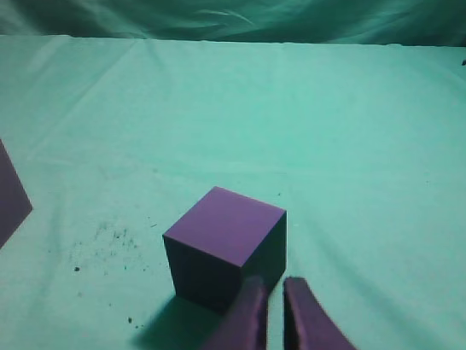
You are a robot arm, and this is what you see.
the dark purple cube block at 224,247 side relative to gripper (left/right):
Left.
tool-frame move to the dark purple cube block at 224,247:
Left by 0.025 m, down by 0.059 m and forward by 0.105 m.
